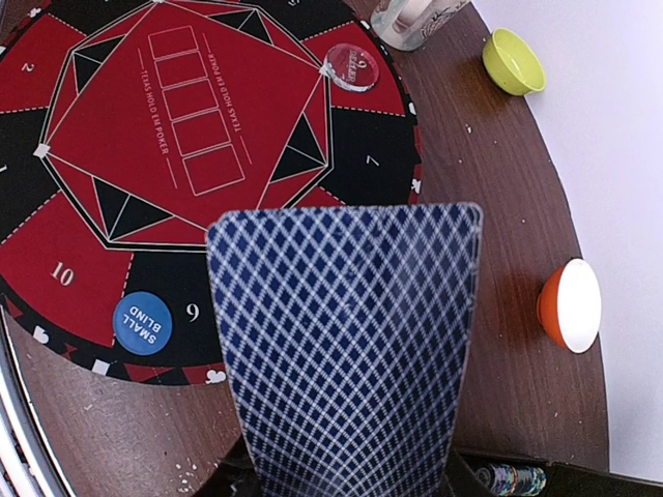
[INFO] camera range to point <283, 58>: 12.7 inches
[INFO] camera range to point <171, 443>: 9.0 inches
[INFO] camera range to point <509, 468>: 12.0 inches
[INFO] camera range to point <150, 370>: 9.2 inches
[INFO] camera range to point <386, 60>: 14.7 inches
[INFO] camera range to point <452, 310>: 2.5 inches
